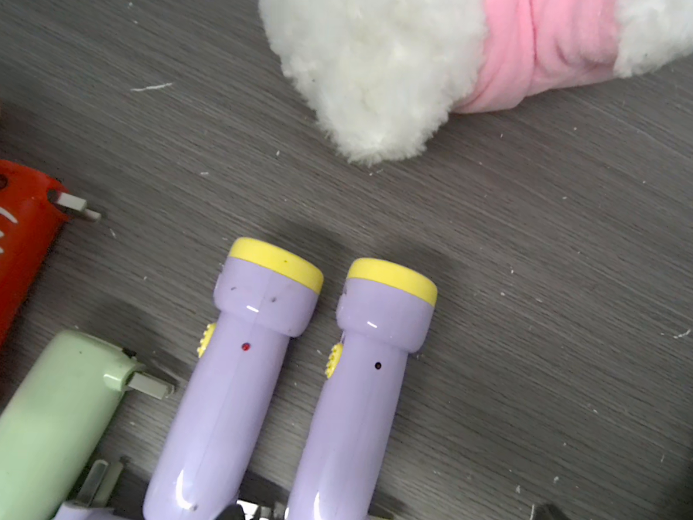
Q1. delta depth the spot at (137, 308) vs the spot at (660, 56), in millimetres? Reply in plain English.
A1. About 87 mm.

Q2. quick q: the spot at (294, 9) farther from cam than the spot at (16, 58)?
A2. nope

Q3. Let me know the depth of the spot at (276, 498). Give it in millimetres. Reply in plain English.
A3. The depth is 192 mm.

Q4. How far would I have to move to get from the spot at (16, 58) to the spot at (601, 168) in a straight line, in millimetres? Reply in plain English.
A4. ~358 mm

Q5. From where this photo was taken, how far away is the spot at (649, 182), in millimetres? Reply in plain English.
A5. Approximately 229 mm.

